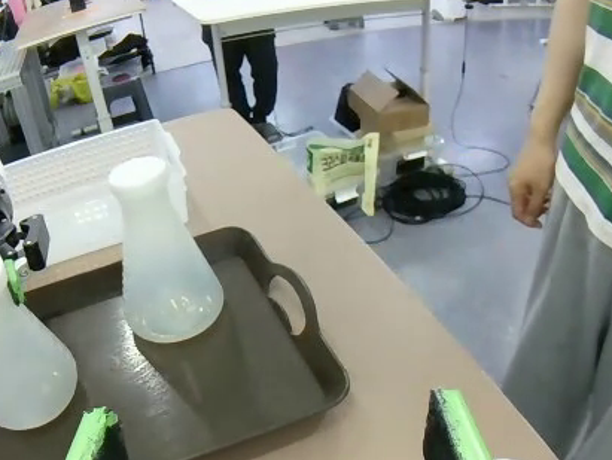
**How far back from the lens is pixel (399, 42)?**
174.1 inches

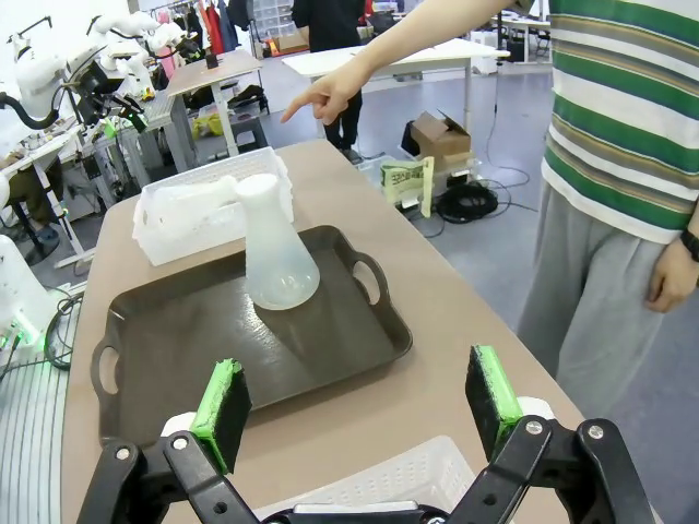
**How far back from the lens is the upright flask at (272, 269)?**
19.0 inches

